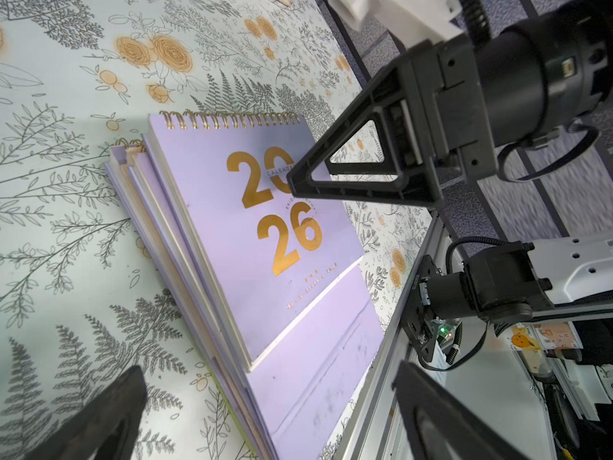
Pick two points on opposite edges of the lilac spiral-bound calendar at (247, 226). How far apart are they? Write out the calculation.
True size ≈ 20.9 cm
Edges: (188, 112), (342, 409)
Apparent size = √((342 - 188)² + (409 - 112)²) = 335 px
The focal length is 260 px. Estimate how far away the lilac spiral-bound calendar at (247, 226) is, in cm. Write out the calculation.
Depth = focal length · true size / apparent size = 260 · 20.9 / 335 = 16.2 cm
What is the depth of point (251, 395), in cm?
14.0
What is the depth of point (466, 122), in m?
0.121
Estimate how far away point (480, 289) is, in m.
0.354
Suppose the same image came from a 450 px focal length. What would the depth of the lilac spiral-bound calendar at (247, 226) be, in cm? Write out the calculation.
Depth = focal length · true size / apparent size = 450 · 20.9 / 335 = 28.1 cm
